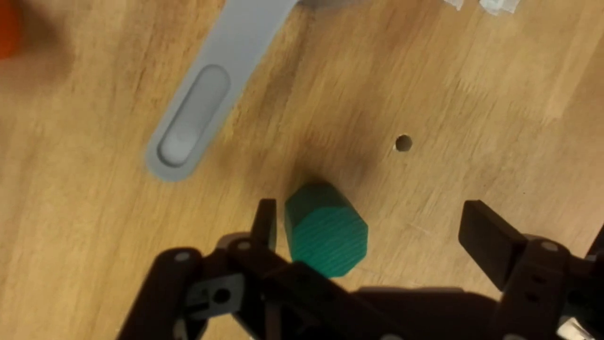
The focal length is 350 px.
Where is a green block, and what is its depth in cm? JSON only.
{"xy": [331, 239], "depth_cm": 16.3}
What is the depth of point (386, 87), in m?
0.187
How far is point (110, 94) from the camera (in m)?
0.170
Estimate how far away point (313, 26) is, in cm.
17.4
